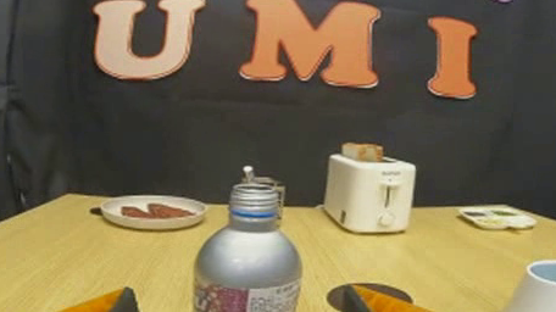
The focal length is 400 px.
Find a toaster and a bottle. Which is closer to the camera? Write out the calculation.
Toaster: pixel (370, 191), depth ≈ 63.2 cm
Bottle: pixel (246, 290), depth ≈ 21.8 cm
Comparison: 21.8 < 63.2
Closer: bottle
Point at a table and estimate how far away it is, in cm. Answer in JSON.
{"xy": [26, 269], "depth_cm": 45.8}
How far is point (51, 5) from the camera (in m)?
0.893
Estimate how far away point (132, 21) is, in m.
0.882
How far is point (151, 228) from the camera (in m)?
0.667
